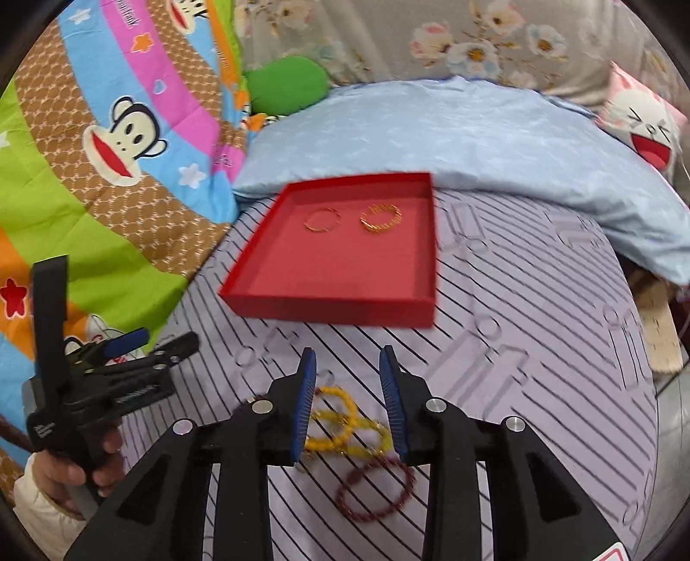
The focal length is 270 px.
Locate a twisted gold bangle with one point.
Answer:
[381, 218]

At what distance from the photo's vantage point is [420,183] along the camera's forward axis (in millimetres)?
374

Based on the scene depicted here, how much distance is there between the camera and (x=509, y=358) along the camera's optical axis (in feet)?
0.710

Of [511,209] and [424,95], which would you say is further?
[424,95]

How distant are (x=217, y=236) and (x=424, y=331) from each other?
0.392 m

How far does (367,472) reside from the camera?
18.7cm

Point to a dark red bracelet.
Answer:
(373, 486)

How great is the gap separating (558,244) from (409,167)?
0.864 ft

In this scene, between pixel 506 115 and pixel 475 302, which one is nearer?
pixel 475 302

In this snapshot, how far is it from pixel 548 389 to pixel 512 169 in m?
0.354

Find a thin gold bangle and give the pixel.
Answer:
(321, 220)

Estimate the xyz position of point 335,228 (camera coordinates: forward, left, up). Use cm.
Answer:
(39.2, 1.6, 9.2)

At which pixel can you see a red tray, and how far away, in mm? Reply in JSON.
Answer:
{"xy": [328, 309], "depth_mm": 263}

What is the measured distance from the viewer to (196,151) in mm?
468

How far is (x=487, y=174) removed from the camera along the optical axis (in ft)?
1.170

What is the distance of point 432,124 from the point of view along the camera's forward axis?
0.516m

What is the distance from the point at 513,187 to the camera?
34.6 centimetres

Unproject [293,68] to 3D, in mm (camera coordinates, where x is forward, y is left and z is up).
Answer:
(779, 211, 886)

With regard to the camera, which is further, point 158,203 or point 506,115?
point 506,115

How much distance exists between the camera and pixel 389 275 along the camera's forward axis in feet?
1.026

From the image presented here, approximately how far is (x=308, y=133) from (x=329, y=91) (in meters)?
0.513
